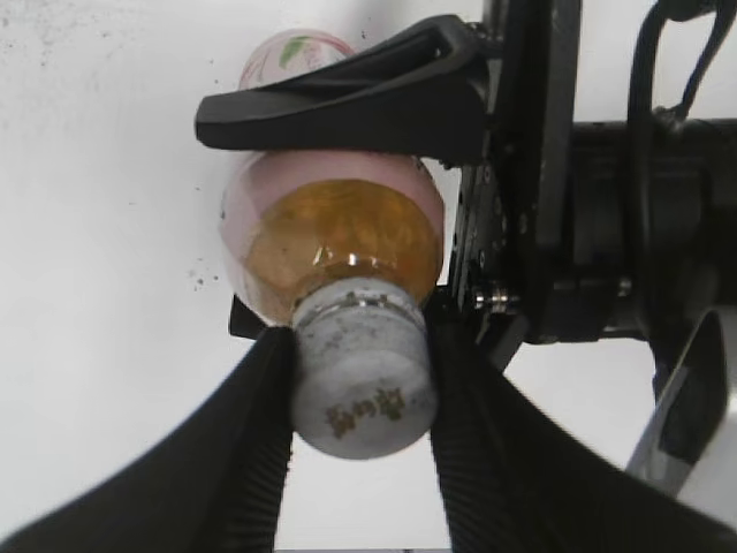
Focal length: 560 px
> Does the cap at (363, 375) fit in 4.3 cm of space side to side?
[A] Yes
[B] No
[A]
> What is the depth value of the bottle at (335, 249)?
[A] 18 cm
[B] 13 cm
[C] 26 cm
[B]
